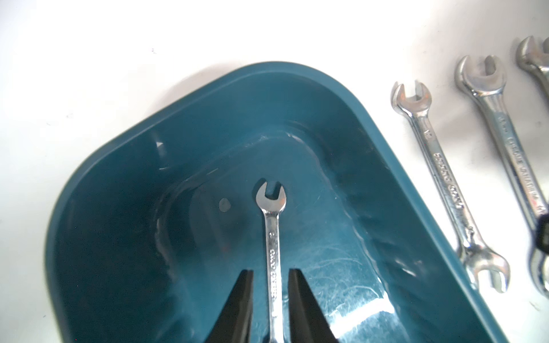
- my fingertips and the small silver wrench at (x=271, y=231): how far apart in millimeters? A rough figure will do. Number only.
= 45
